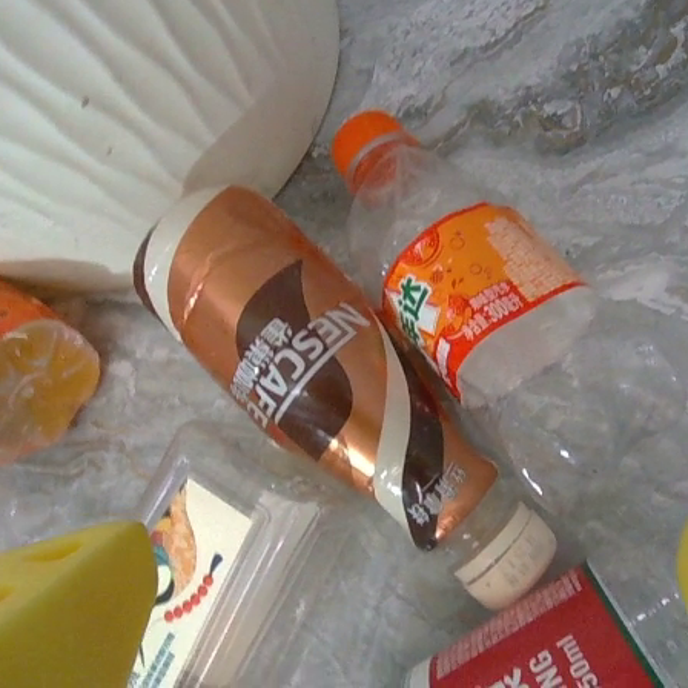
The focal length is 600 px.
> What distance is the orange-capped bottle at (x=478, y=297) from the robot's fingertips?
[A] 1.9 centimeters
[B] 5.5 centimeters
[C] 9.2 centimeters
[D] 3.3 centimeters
[C] 9.2 centimeters
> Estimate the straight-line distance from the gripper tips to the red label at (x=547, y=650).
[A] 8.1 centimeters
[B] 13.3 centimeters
[A] 8.1 centimeters
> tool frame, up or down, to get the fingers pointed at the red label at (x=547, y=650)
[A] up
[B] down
[B] down
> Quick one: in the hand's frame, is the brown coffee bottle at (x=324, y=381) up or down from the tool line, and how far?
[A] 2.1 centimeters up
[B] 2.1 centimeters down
[B] 2.1 centimeters down
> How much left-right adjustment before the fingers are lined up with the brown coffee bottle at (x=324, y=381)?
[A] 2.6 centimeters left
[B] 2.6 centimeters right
[A] 2.6 centimeters left
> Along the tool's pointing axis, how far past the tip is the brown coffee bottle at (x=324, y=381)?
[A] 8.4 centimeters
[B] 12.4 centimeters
[A] 8.4 centimeters
